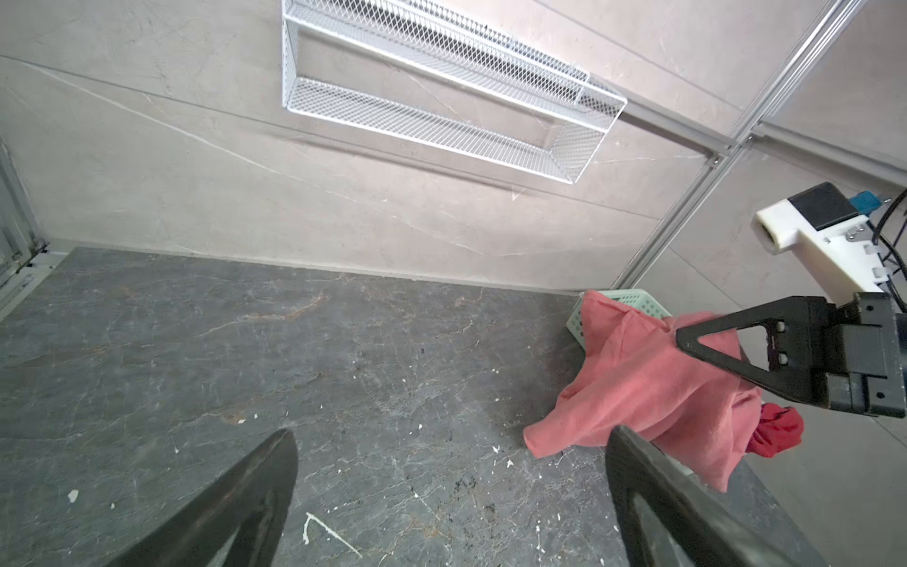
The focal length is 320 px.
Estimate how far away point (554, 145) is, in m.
0.57
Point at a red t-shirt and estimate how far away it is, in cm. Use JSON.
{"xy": [777, 433], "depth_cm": 46.2}
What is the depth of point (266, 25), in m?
0.40
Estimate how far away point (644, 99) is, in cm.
57.9
